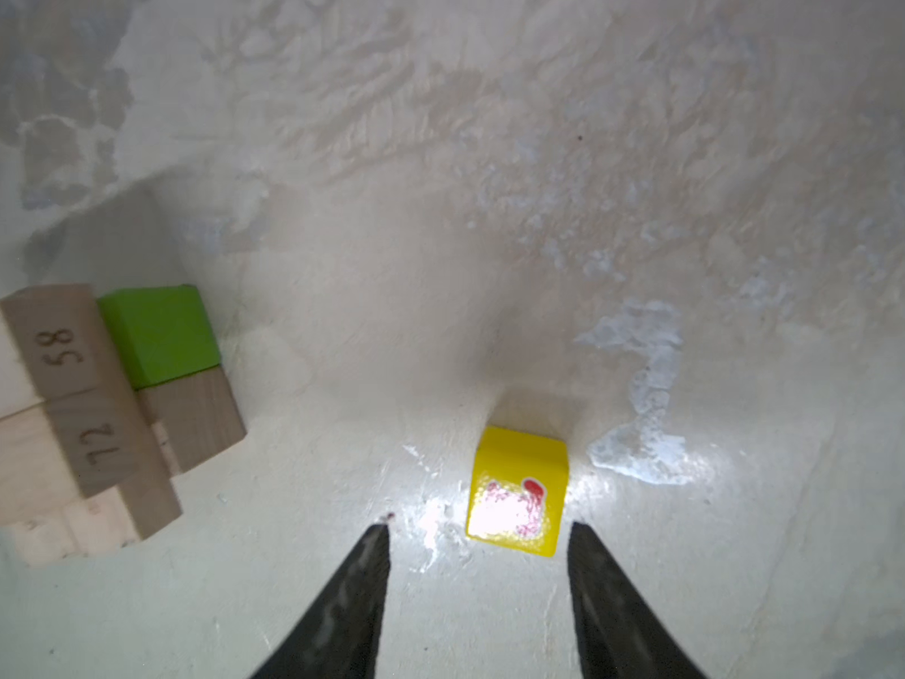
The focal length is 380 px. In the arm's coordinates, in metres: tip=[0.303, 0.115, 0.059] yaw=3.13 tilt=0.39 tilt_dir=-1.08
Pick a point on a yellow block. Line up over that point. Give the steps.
Yellow block: at (521, 463)
Where the gripper would land: (490, 499)
Error right in the image ≈ 0.009 m
Error up in the image ≈ 0.010 m
Image right, in the arm's axes = (cos(yaw), sin(yaw)) = (cos(3.13), sin(3.13)) = (-1.000, 0.012)
Image up, in the arm's axes = (-sin(yaw), cos(yaw)) = (-0.012, -1.000)
Move = error right × image right + error up × image up = 0.009 × (-1.000, 0.012) + 0.010 × (-0.012, -1.000) = (-0.009, -0.010) m
Goal = tip + move = (0.303, 0.115) + (-0.009, -0.010) = (0.294, 0.105) m
Length of the move = √((-0.009)² + (-0.010)²) = 0.013 m
Lined up already (within 0.02 m)? 0.013 < 0.02, so yes
